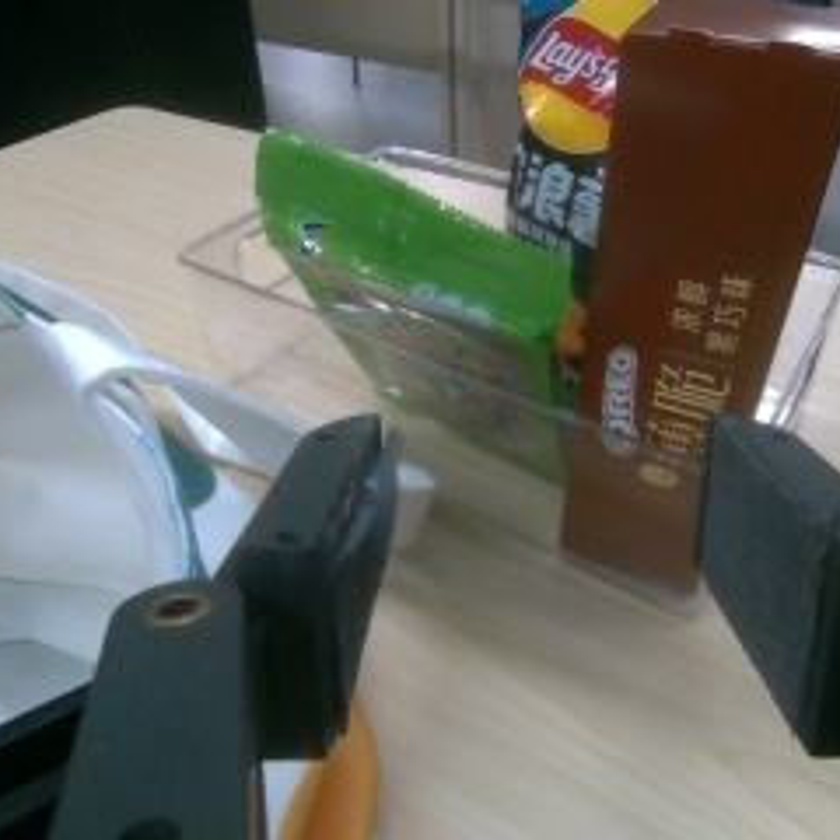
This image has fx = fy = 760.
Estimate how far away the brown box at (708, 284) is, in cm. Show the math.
Actual size: about 5.3 cm
Edges: (594, 249), (788, 309)
Size in pixels = sqrt((788 - 594)^2 + (309 - 249)^2) = 203 px
Depth = focal length * actual size / size in pixels = 760 * 5.3 / 203 = 19.8 cm
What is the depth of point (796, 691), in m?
0.078
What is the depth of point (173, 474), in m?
0.144
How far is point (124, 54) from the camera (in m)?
1.463
